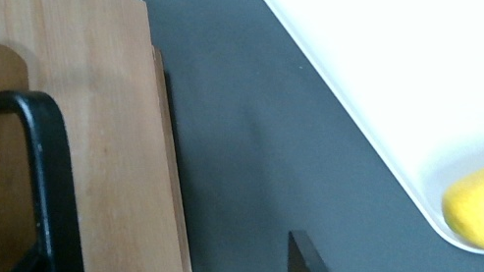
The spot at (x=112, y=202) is 20.9 cm above the tabletop.
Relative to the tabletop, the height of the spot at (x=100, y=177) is 21.4 cm.
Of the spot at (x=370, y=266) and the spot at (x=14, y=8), the spot at (x=14, y=8) is higher.
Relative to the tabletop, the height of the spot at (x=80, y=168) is 22.5 cm.
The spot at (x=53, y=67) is 22.9 cm above the tabletop.
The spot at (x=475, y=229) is 3.6 cm above the tabletop.
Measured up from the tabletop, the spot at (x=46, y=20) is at 22.9 cm.
